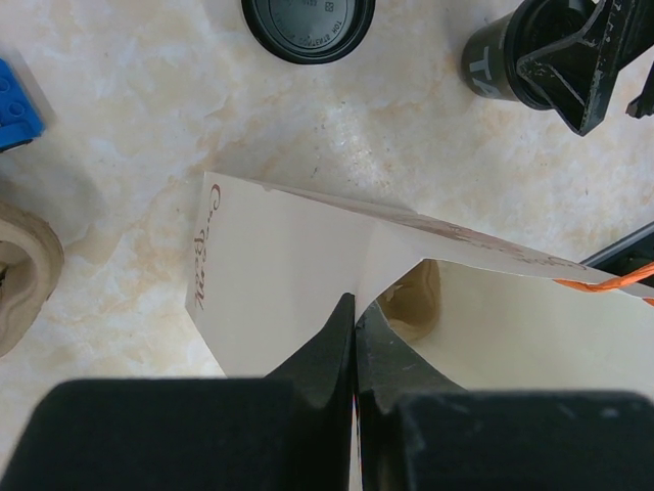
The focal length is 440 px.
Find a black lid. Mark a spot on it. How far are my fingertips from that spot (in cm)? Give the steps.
Where the fingertips would meet: pixel (356, 303), depth: about 14.9 cm
Black lid: pixel (309, 31), depth: about 32.8 cm
Ahead = object depth - fingertip depth = 32.8 - 14.9 = 17.9 cm
Right of the fingertips: about -3.6 cm
Down from the fingertips: about -17.9 cm
Total distance = sqrt(ahead^2 + right^2 + down^2) = sqrt(17.9^2 + (-3.6)^2 + (-17.9)^2) = 25.6 cm
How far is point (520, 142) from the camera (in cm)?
47.3
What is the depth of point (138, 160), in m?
0.345
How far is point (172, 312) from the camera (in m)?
0.384
